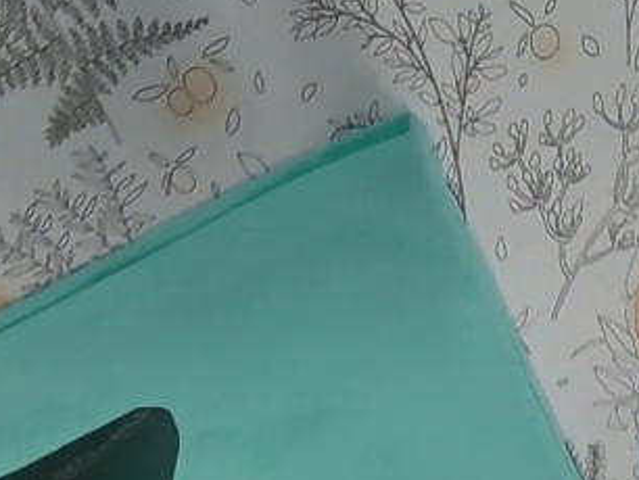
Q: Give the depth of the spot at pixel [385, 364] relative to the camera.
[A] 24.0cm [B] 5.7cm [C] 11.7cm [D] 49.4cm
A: A
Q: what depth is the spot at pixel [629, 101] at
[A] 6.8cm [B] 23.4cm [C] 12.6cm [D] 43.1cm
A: B
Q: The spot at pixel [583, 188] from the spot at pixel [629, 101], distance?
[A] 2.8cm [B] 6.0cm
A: A
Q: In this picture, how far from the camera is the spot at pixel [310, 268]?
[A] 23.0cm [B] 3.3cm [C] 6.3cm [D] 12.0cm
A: A
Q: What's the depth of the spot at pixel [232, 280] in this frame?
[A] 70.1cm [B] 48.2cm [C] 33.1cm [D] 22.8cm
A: D
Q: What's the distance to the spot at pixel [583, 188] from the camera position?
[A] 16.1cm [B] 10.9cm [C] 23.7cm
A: C
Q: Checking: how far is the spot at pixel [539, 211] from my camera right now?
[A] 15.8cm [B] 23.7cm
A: B
